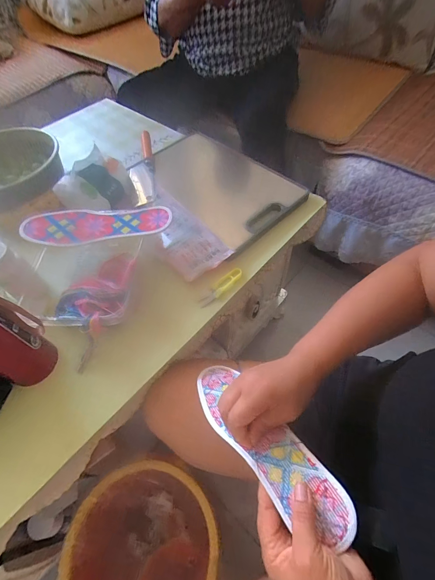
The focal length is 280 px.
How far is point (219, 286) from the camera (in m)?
0.463
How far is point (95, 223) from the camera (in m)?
0.468
